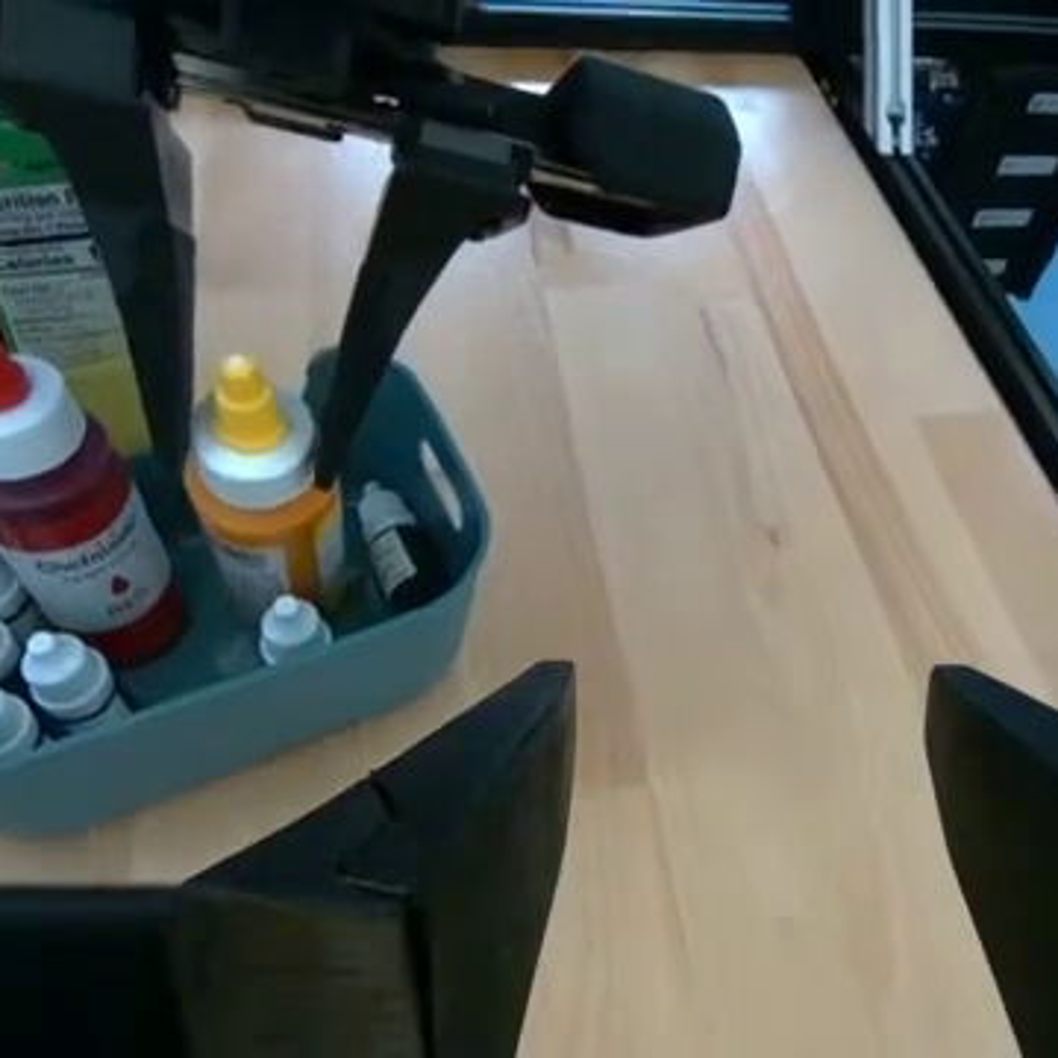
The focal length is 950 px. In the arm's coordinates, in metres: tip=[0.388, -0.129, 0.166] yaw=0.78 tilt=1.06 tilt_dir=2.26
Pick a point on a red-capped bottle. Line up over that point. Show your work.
Red-capped bottle: pixel (42, 471)
Going straight down, the gripper lands at: (603, 1048)
Gap right in the image ≈ -0.143 m
Gap up in the image ≈ 0.098 m
Image right, in the arm's axes = (cos(yaw), sin(yaw)) = (cos(0.78), sin(0.78)) = (0.711, 0.703)
Image up, in the arm's axes = (-sin(yaw), cos(yaw)) = (-0.703, 0.711)
Move = gap right · image right + gap up · image up = -0.143 · (0.711, 0.703) + 0.098 · (-0.703, 0.711) = (-0.171, -0.031) m
Target = tip + move = (0.388, -0.129) + (-0.171, -0.031) = (0.217, -0.160) m
Distance to move = √((-0.171)² + (-0.031)²) = 0.174 m
Lined up to begin with (within 0.02 m)? 0.174 ≥ 0.02, so no
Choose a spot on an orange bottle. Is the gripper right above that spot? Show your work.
Orange bottle: pixel (271, 515)
Going straight down, the gripper lands at: (603, 1048)
Gap right in the image ≈ -0.090 m
Gap up in the image ≈ 0.091 m
Image right, in the arm's axes = (cos(yaw), sin(yaw)) = (cos(0.78), sin(0.78)) = (0.711, 0.703)
Image up, in the arm's axes = (-sin(yaw), cos(yaw)) = (-0.703, 0.711)
Move = gap right · image right + gap up · image up = -0.090 · (0.711, 0.703) + 0.091 · (-0.703, 0.711) = (-0.128, 0.001) m
Target = tip + move = (0.388, -0.129) + (-0.128, 0.001) = (0.260, -0.128) m
Distance to move = √((-0.128)² + 0.001²) = 0.128 m
Lined up (within 0.02 m)? 0.128 ≥ 0.02, so no
